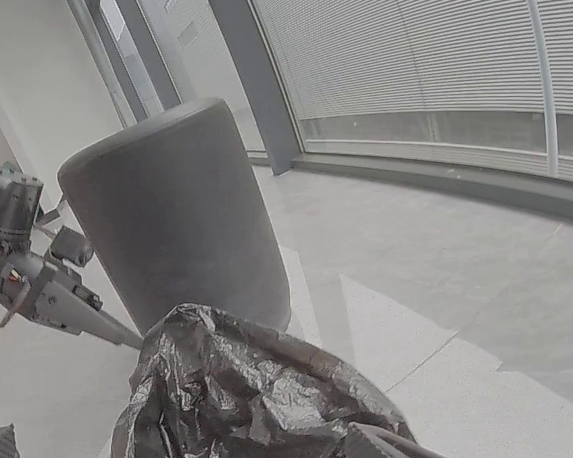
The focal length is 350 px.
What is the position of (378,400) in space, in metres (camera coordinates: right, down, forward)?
(0.058, 0.097, 0.197)

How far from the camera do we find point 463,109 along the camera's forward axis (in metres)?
0.961

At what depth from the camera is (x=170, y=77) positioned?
259.6 cm

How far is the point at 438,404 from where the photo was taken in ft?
1.526

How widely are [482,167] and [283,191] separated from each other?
738 millimetres

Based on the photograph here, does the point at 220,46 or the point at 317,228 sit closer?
the point at 317,228

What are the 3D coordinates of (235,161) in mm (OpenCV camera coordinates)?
(-75, -105, 535)

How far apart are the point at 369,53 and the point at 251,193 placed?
81.1 centimetres

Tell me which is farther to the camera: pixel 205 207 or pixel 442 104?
pixel 442 104

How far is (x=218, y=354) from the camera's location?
258 mm

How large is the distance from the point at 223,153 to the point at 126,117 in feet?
13.138

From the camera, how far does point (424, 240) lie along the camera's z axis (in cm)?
84.9

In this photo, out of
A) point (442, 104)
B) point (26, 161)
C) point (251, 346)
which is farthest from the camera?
point (26, 161)

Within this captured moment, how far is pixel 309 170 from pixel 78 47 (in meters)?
3.548

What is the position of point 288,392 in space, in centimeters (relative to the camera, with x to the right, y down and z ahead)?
(0.5, 10.3, 21.4)

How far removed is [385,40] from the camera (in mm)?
1035

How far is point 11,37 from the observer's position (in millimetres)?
2870

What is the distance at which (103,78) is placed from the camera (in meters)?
3.610

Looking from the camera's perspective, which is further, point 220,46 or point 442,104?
point 220,46

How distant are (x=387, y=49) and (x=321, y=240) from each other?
0.620 metres

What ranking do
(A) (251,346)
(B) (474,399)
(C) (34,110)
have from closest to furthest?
1. (A) (251,346)
2. (B) (474,399)
3. (C) (34,110)

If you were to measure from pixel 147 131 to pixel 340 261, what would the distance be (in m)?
0.574

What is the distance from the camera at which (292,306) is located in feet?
2.479
